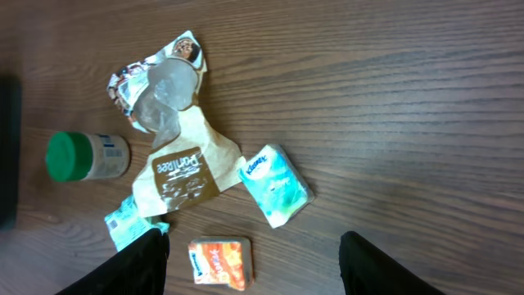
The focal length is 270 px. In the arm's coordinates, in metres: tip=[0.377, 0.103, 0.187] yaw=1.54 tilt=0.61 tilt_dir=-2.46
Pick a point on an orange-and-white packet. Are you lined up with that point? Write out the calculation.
Orange-and-white packet: at (221, 258)
Where the gripper would land if it went straight down: (339, 185)
Offset right in the image ≈ -0.123 m
Offset up in the image ≈ -0.087 m
Image right, in the arm's axes = (cos(yaw), sin(yaw)) = (cos(1.54), sin(1.54)) = (0.031, 1.000)
Image up, in the arm's axes = (-sin(yaw), cos(yaw)) = (-1.000, 0.031)
Move = offset right × image right + offset up × image up = -0.123 × (0.031, 1.000) + (-0.087) × (-1.000, 0.031) = (0.083, -0.126) m
Target = tip + move = (0.377, 0.103) + (0.083, -0.126) = (0.460, -0.023) m
Length of the move = √(0.083² + (-0.126)²) = 0.151 m
Lined up (within 0.02 m)? 0.151 ≥ 0.02, so no
